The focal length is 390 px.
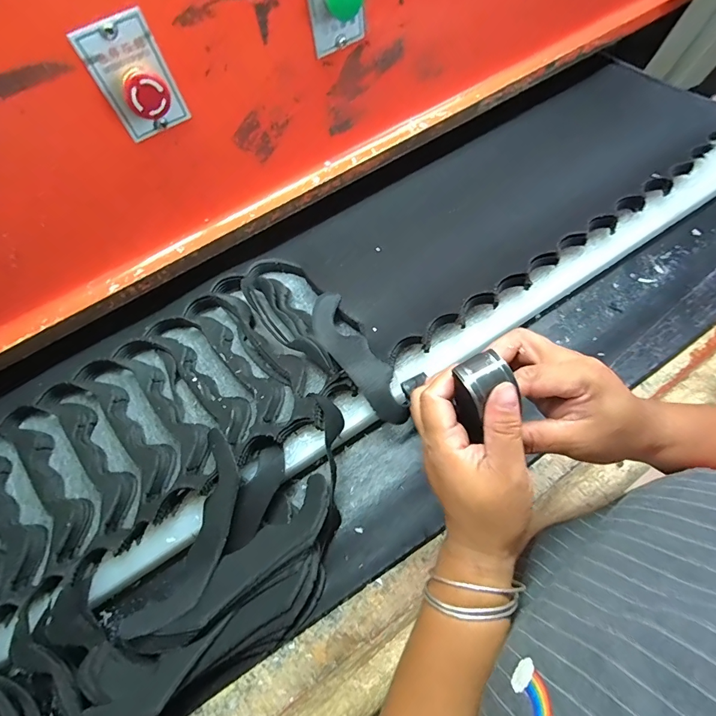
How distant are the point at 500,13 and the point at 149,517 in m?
0.749

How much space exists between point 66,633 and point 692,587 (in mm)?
494

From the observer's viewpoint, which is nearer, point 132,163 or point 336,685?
point 336,685

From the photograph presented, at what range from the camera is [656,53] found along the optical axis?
73.2 cm

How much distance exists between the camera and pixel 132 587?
1.416 feet

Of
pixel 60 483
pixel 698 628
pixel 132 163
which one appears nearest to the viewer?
pixel 698 628

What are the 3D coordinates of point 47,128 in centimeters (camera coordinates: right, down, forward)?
(-26.9, -19.9, 34.3)

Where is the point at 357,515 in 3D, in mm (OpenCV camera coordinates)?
(0, 178, 446)

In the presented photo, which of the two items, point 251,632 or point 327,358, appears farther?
point 327,358

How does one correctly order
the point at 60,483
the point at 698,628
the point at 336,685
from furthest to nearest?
the point at 60,483, the point at 336,685, the point at 698,628

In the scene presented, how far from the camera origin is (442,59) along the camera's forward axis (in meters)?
0.520

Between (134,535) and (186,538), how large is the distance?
5.3cm

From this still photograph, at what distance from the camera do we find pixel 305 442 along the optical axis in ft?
1.494

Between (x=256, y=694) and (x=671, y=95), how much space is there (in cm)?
97.7

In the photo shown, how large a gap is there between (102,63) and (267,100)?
15.6cm

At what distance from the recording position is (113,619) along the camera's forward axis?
0.419 m

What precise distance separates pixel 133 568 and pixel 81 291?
0.317 metres

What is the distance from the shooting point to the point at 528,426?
0.276 metres

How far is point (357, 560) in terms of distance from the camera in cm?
41.3

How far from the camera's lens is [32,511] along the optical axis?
0.446 m

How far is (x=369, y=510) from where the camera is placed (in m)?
0.446

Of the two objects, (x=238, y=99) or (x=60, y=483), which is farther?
(x=60, y=483)

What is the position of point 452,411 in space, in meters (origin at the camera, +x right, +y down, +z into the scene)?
(0.065, 0.036, 0.271)
